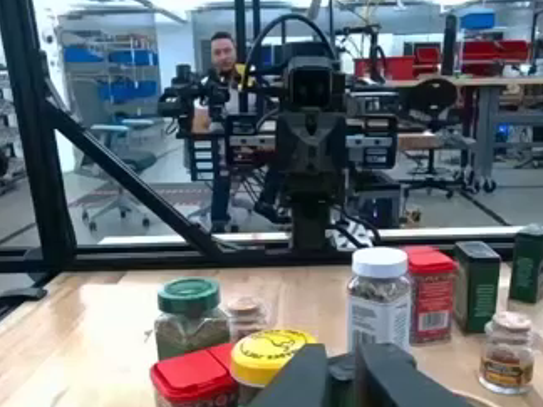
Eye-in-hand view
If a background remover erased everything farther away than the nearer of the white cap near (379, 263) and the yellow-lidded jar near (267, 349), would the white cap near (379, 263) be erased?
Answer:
yes
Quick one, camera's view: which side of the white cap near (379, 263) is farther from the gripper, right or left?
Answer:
right
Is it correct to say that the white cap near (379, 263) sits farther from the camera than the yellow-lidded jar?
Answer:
yes
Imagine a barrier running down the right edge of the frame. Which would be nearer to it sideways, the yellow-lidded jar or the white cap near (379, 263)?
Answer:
the white cap
